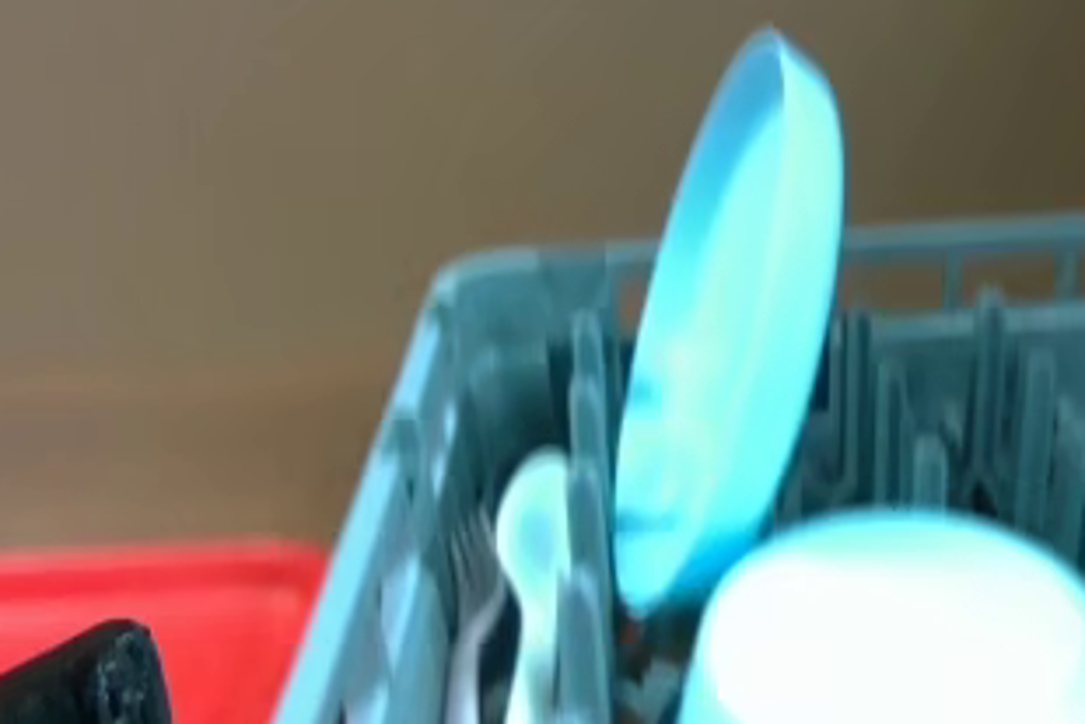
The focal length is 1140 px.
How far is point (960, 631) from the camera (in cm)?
26.5
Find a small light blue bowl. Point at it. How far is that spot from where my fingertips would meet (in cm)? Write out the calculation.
Where the fingertips would meet: at (704, 680), depth ~ 9.5 cm
Small light blue bowl: at (775, 288), depth ~ 29.2 cm
Forward = object depth - fingertip depth = 29.2 - 9.5 = 19.7 cm
Right of the fingertips ~ 1.8 cm
Down from the fingertips ~ -2.8 cm
Distance = sqrt(forward**2 + right**2 + down**2) = sqrt(19.7**2 + 1.8**2 + (-2.8)**2) = 20.0 cm
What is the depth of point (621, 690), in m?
0.354
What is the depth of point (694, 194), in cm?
43.9
